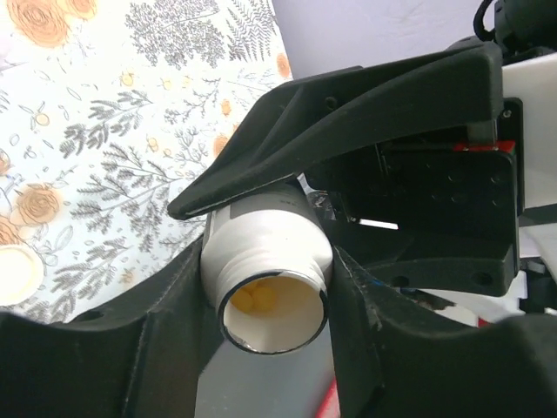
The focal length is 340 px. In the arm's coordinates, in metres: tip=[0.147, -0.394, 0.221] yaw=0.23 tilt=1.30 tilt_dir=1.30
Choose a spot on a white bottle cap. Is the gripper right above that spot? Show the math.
White bottle cap: at (22, 269)
Spot straight below the gripper: (40, 252)
Gap right in the image ≈ -0.011 m
Gap up in the image ≈ -0.012 m
Image right, in the arm's axes = (cos(yaw), sin(yaw)) = (cos(0.23), sin(0.23)) = (0.974, 0.228)
Image up, in the arm's axes = (-sin(yaw), cos(yaw)) = (-0.228, 0.974)
Move = gap right × image right + gap up × image up = -0.011 × (0.974, 0.228) + (-0.012) × (-0.228, 0.974) = (-0.008, -0.014) m
Goal = tip + move = (0.147, -0.394) + (-0.008, -0.014) = (0.139, -0.408) m
Length of the move = √((-0.008)² + (-0.014)²) = 0.016 m
Lined up (within 0.02 m)? 0.016 < 0.02, so yes
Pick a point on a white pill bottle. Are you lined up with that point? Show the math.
White pill bottle: at (267, 252)
Spot straight below the gripper: (40, 252)
Gap right in the image ≈ -0.033 m (measured in the arm's xy plane; from this camera angle, the point appears right of the landing spot)
Gap up in the image ≈ 0.000 m
Image right, in the arm's axes = (cos(yaw), sin(yaw)) = (cos(0.23), sin(0.23)) = (0.974, 0.228)
Image up, in the arm's axes = (-sin(yaw), cos(yaw)) = (-0.228, 0.974)
Move = gap right × image right + gap up × image up = -0.033 × (0.974, 0.228) + 0.000 × (-0.228, 0.974) = (-0.032, -0.008) m
Goal = tip + move = (0.147, -0.394) + (-0.032, -0.008) = (0.115, -0.402) m
Length of the move = √((-0.032)² + (-0.008)²) = 0.033 m
Lined up (within 0.02 m)? 0.033 ≥ 0.02, so no
